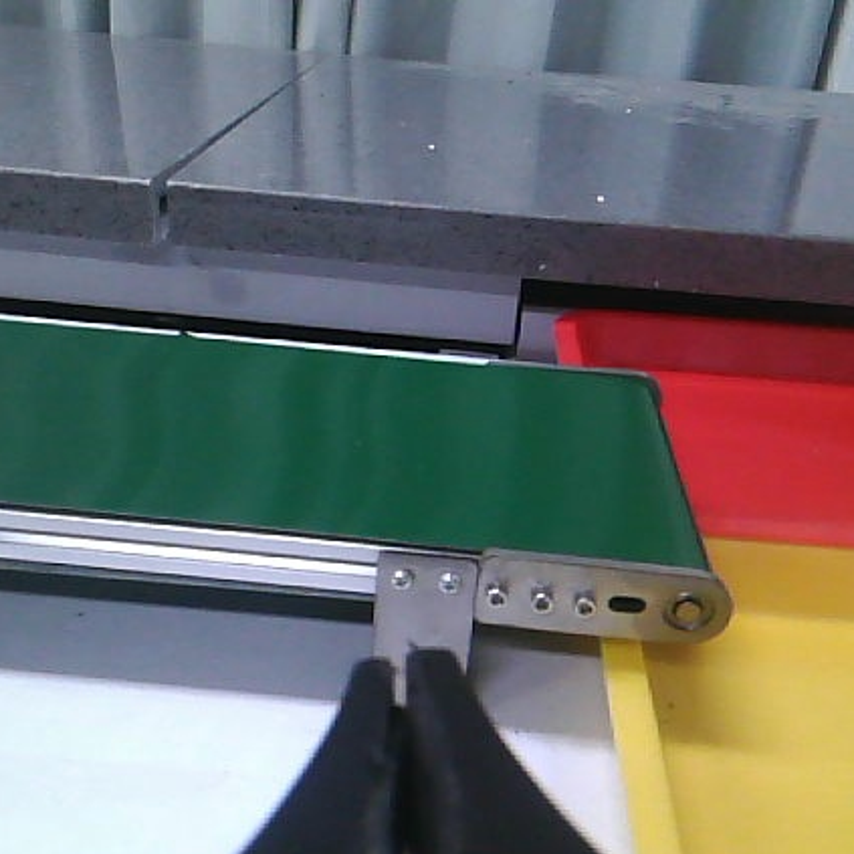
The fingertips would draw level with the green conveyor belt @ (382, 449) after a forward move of 26 cm.
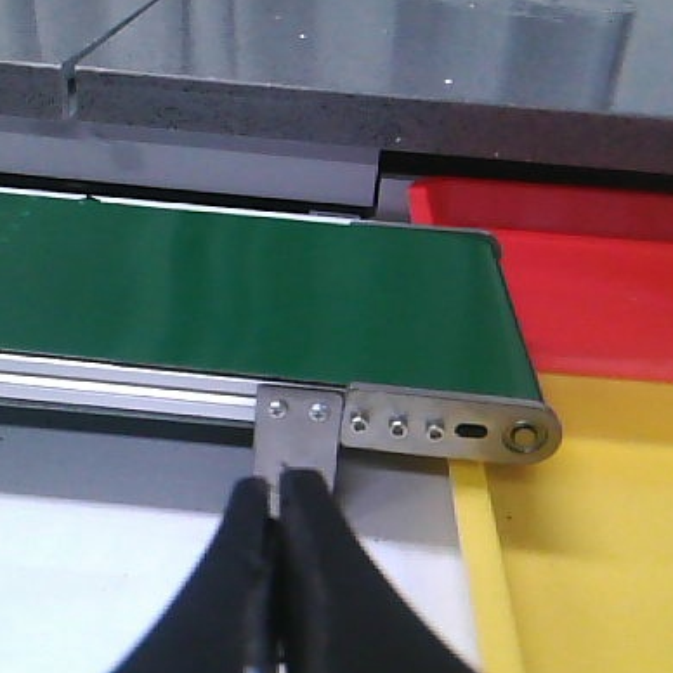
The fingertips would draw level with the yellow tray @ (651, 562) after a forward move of 19 cm.
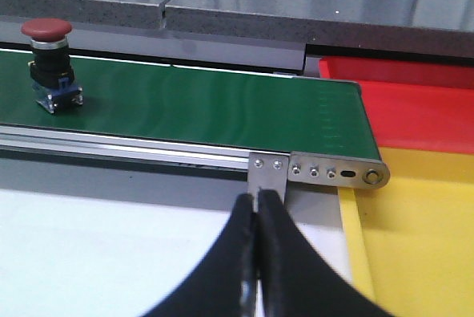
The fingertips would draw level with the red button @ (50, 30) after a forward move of 23 cm.
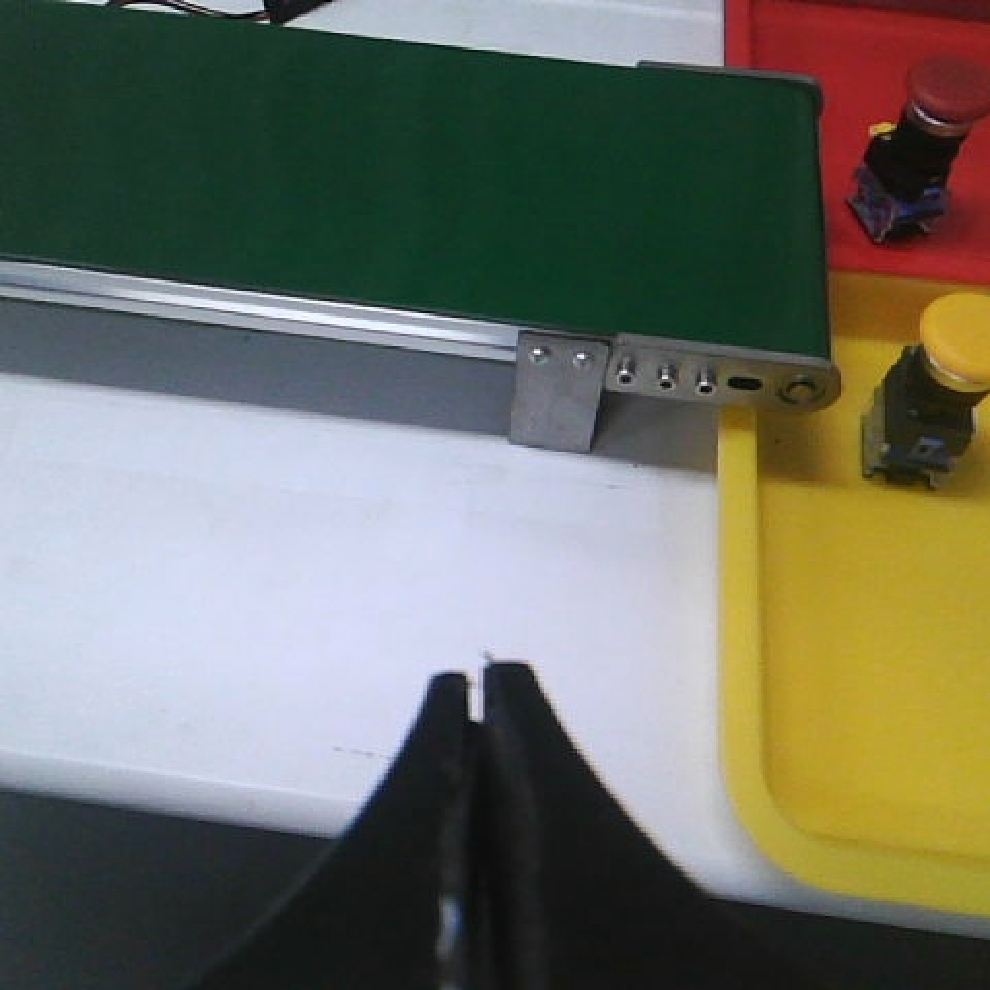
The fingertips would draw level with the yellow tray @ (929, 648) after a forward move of 22 cm.
